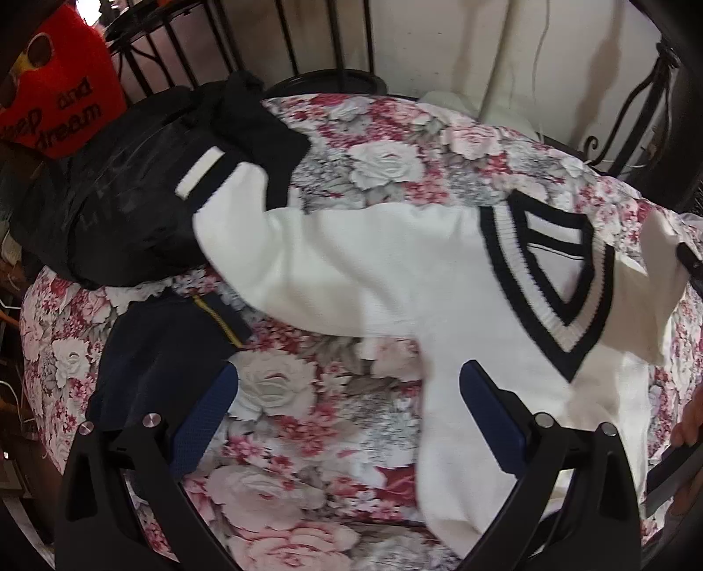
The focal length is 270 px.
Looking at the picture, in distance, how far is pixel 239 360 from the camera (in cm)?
25.9

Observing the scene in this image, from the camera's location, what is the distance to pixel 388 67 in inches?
22.92

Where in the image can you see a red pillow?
(62, 101)

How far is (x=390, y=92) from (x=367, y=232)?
2.241 ft

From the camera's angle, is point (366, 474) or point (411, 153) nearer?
point (366, 474)

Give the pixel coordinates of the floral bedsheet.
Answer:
[308,439]

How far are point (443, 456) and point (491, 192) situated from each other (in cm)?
30.2

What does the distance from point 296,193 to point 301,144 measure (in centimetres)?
6.9

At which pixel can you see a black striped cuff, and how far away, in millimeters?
(209, 178), 216 millimeters

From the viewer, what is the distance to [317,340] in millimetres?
260

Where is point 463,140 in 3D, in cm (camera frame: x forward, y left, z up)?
(32.0, -16.6, 21.3)

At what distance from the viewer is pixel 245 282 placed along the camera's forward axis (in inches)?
9.87

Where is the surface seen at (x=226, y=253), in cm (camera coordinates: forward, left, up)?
(23.0, 11.2, 3.3)

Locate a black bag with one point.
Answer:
(106, 211)

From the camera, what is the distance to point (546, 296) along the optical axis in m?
0.248

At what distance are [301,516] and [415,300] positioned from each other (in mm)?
240

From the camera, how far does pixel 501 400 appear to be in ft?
0.250

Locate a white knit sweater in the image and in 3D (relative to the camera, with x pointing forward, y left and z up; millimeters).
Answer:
(396, 281), at (266, -48, 8)

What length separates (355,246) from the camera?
26.2 cm

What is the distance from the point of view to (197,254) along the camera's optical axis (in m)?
0.254

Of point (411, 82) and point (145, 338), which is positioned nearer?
point (145, 338)

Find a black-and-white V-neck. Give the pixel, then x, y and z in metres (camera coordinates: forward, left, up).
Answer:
[554,281], at (0.252, -0.244, 0.009)
